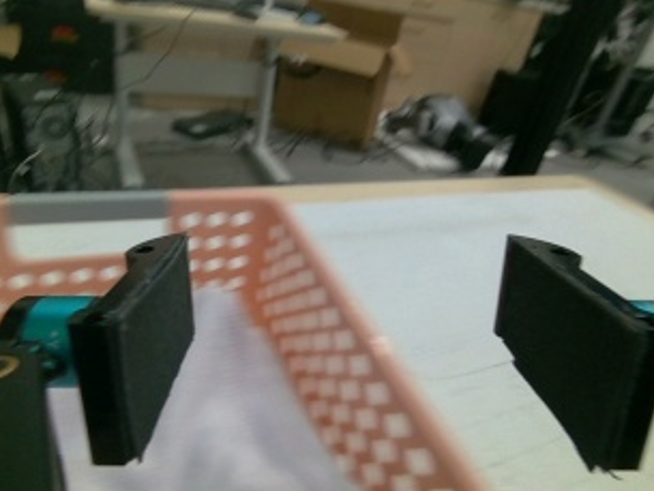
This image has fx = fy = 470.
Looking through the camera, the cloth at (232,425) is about 0.8 ft away.
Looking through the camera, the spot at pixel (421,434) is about 0.6 ft away.
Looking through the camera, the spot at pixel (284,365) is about 0.9 ft away.
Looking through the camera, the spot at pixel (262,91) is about 6.3 ft away.
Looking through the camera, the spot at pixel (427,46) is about 9.1 ft away.
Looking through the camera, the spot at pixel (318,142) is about 7.9 ft away.
